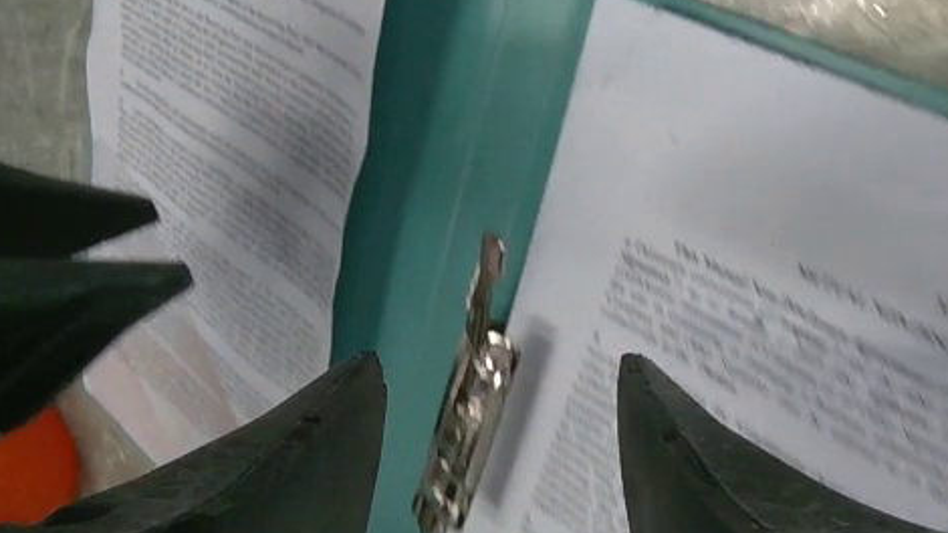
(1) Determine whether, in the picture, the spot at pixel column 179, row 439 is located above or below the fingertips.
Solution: Below.
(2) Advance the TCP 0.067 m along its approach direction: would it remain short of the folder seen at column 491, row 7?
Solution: Yes.
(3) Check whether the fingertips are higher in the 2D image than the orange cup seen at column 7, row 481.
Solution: Yes.
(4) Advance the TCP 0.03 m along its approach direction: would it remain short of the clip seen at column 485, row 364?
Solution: Yes.
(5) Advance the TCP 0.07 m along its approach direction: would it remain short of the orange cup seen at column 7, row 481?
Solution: Yes.
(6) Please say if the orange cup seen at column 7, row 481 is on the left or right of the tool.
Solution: Left.
